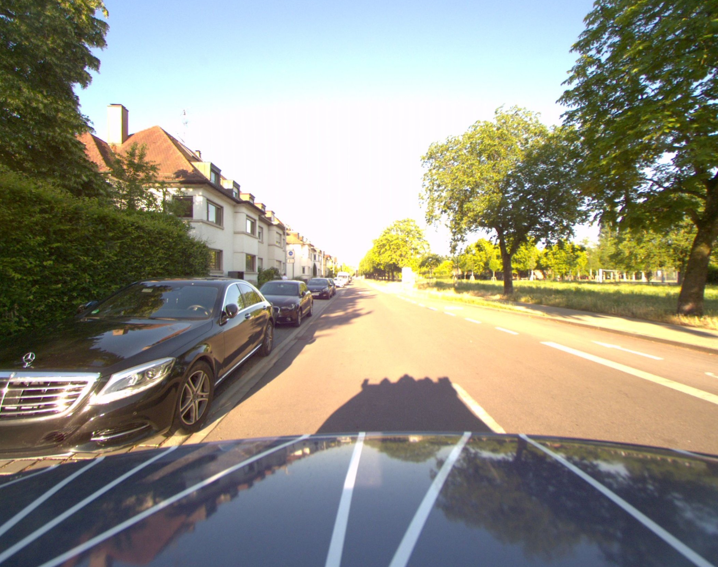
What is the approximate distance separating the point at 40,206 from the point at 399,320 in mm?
9711

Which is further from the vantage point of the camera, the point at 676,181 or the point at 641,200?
the point at 676,181

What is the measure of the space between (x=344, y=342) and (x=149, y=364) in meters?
5.59

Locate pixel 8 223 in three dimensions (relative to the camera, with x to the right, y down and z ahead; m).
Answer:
(-5.71, -0.98, 5.13)

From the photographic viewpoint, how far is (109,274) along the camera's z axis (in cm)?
748

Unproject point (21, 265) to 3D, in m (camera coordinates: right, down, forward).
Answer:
(-5.81, -0.32, 5.44)

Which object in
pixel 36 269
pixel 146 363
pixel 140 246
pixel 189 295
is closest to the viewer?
pixel 146 363

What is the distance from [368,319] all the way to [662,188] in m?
10.5

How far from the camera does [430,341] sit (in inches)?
308

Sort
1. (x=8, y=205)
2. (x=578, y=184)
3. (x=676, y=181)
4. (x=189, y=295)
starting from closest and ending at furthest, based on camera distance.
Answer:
(x=189, y=295) < (x=8, y=205) < (x=676, y=181) < (x=578, y=184)

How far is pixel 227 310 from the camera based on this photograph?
559 centimetres

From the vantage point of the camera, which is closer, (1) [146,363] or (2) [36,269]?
(1) [146,363]

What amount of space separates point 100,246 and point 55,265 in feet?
4.11

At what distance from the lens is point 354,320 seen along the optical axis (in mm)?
11832

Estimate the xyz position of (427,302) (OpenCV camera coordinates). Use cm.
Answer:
(408, 112, 1839)

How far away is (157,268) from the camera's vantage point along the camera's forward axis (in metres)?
9.12

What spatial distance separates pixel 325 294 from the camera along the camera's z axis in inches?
811

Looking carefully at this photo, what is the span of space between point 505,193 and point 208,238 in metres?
17.4

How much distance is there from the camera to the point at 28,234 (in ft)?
17.9

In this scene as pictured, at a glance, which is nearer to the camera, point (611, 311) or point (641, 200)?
point (641, 200)

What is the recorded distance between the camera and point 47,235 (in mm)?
5807

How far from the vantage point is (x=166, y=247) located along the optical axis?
9566mm

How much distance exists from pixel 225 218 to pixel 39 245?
55.3 ft
